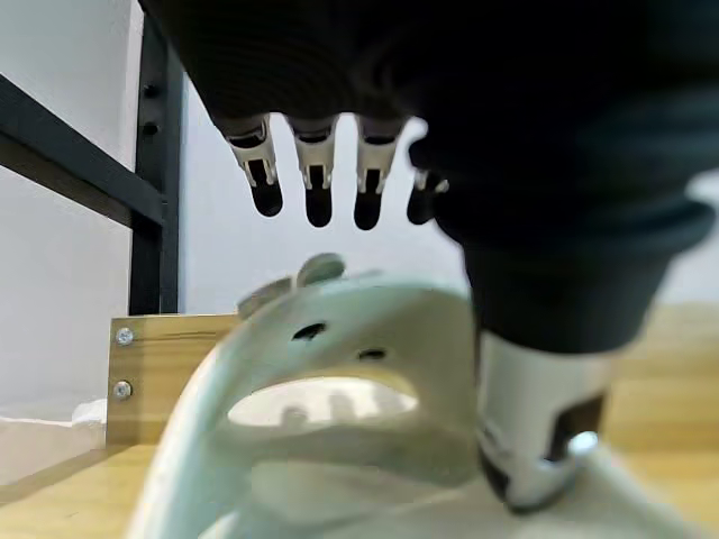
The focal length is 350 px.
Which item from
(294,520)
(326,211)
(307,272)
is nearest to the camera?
(294,520)

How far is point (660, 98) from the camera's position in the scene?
0.150 feet

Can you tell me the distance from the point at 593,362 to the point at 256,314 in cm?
8.7

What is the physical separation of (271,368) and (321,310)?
32 millimetres

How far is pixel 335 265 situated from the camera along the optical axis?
0.118 meters

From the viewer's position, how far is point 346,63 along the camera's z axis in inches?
2.00

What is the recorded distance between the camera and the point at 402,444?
12.0cm

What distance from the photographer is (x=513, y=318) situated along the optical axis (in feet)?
0.183

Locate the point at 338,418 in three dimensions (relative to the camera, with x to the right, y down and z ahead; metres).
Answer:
(-0.011, 0.050, 0.135)

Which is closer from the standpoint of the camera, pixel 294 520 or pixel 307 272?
pixel 294 520

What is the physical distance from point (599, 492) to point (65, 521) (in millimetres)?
188

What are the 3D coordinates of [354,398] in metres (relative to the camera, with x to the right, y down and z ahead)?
(-0.006, 0.045, 0.143)

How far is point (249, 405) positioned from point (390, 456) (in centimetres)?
5.8

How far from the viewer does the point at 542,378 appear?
2.50 inches

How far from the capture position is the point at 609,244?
0.135ft

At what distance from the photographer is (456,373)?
0.390ft

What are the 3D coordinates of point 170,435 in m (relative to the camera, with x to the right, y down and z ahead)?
(-0.061, 0.045, 0.107)

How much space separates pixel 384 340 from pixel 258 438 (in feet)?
0.184

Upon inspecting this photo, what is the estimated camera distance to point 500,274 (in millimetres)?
66

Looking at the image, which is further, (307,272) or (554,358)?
(307,272)

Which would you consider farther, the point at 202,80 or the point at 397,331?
the point at 397,331

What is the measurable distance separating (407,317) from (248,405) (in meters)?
0.073

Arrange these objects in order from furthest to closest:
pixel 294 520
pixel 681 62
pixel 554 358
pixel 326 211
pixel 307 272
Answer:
pixel 326 211 → pixel 307 272 → pixel 294 520 → pixel 554 358 → pixel 681 62
